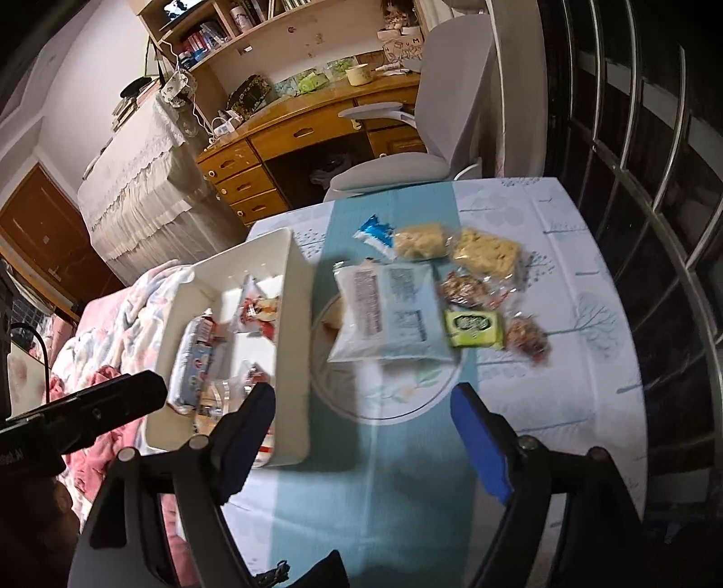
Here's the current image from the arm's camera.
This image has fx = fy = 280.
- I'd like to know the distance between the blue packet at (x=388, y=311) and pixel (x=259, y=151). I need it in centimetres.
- 116.9 cm
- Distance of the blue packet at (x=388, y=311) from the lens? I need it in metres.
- 0.313 m
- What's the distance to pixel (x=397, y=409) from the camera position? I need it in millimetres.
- 290 mm
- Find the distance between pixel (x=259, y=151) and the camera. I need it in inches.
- 42.0 in
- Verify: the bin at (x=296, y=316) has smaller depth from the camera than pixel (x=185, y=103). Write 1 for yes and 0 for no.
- 1
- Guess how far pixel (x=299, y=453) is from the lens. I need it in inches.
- 10.5 in
